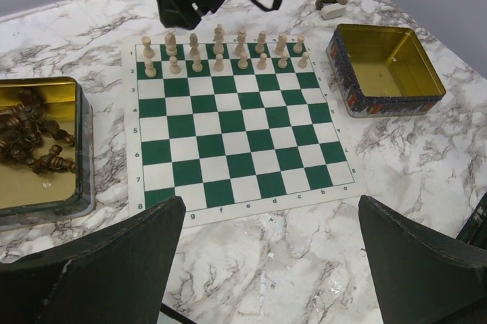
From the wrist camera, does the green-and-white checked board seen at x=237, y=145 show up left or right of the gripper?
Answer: left
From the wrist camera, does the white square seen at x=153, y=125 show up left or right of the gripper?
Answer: left
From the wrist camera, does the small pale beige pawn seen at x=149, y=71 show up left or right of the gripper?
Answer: left
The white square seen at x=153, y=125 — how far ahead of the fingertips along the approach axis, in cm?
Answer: 23.4
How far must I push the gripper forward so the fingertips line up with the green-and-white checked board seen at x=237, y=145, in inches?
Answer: 8.7
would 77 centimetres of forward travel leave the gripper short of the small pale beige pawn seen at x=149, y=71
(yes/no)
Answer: no
